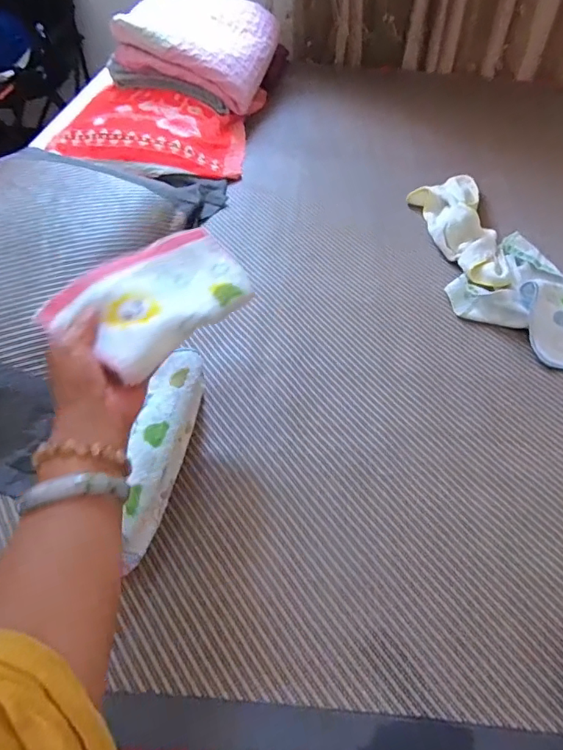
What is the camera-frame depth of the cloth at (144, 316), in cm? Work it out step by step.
Opposite edges: (95, 354), (228, 251)
True size parallel to the image plane ~ 17.7 cm
Size in pixels = sqrt((228 - 95)**2 + (354 - 251)**2) = 168 px
Focal length ~ 480 px
Depth = focal length * true size / size in pixels = 480 * 17.7 / 168 = 50.6 cm
